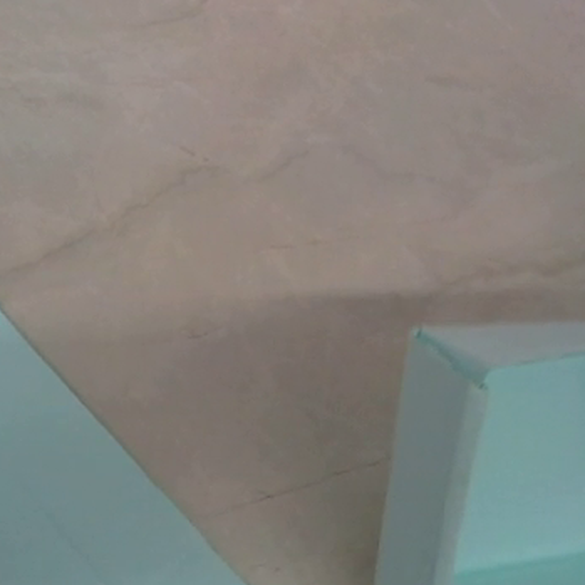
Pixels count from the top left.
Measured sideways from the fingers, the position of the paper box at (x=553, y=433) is 0.10 meters to the right.
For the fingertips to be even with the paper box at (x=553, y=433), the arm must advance 0.13 meters.
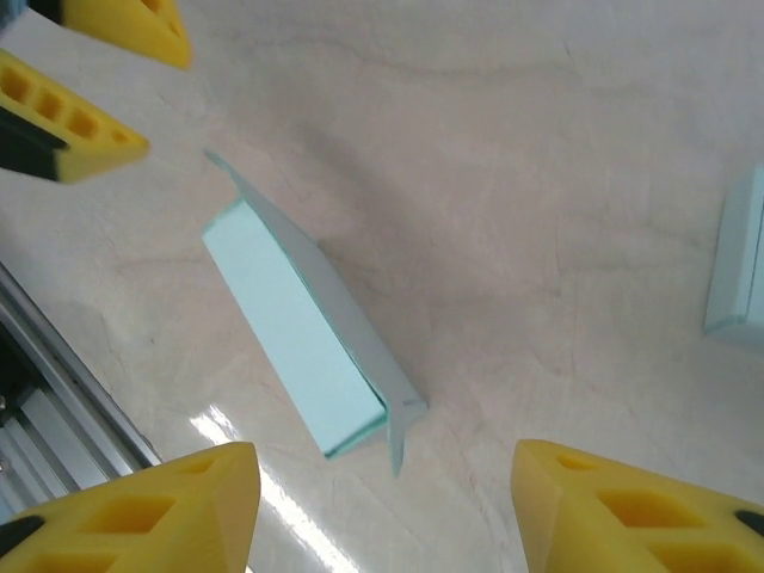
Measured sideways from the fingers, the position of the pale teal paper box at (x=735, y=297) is 0.20 meters to the right.
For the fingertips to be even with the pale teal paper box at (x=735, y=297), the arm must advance 0.17 meters.
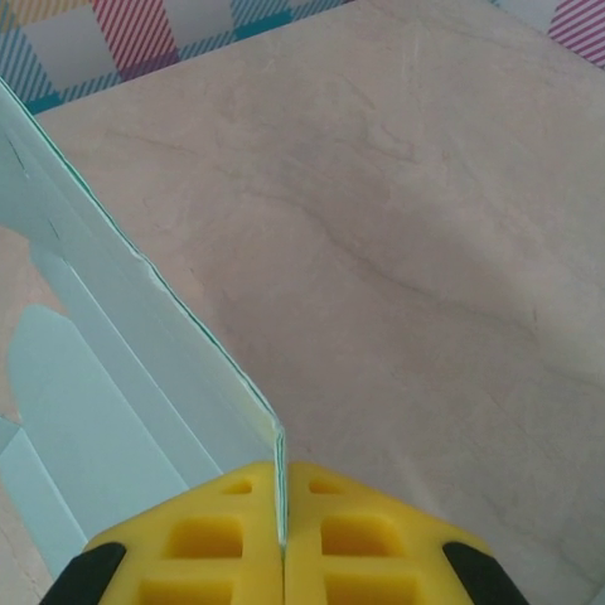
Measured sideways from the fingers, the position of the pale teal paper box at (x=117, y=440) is 0.08 meters to the left.
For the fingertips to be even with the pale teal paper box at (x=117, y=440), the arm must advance 0.13 meters.
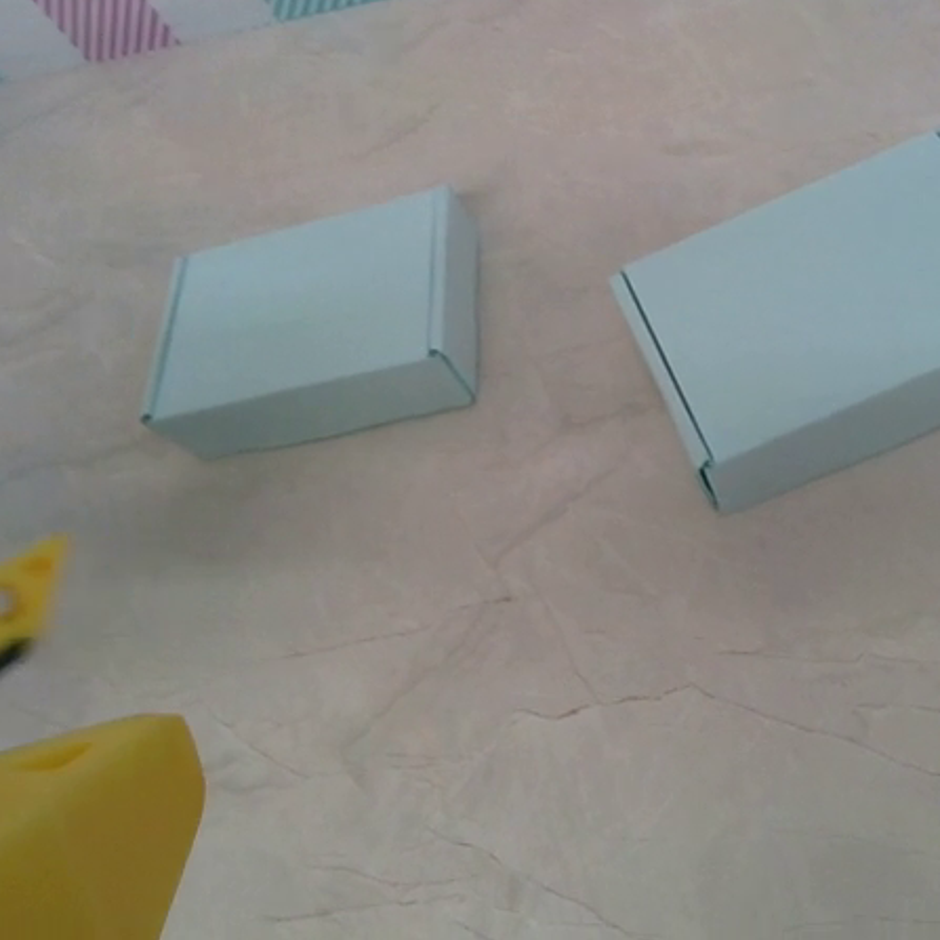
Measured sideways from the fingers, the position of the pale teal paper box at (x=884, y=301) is 0.10 meters to the right.
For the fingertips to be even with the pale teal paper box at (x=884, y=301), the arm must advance 0.23 meters.
